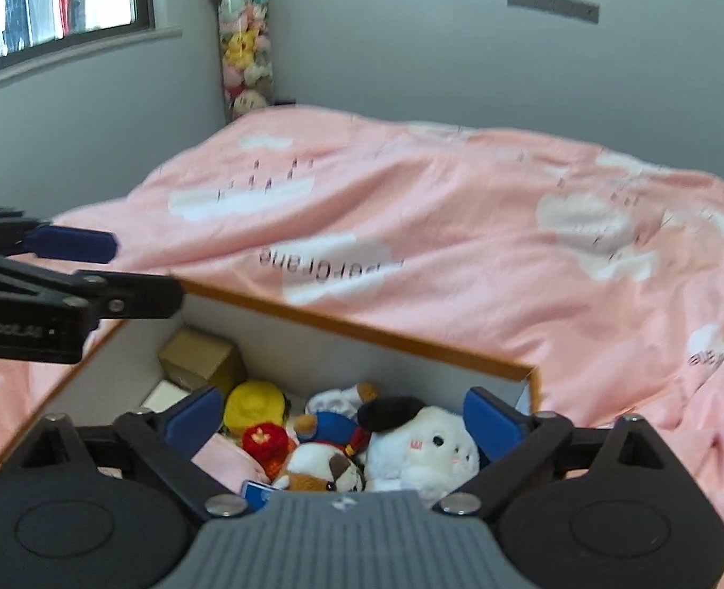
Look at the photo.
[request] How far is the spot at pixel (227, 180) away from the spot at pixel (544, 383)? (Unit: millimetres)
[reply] The distance is about 623 millimetres.
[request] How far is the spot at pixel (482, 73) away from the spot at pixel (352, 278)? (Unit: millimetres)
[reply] The distance is about 1576 millimetres.
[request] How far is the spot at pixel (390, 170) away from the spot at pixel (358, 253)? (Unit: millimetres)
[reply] The distance is about 124 millimetres.
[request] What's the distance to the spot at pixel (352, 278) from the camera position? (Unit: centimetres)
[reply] Looks like 42.4 centimetres.
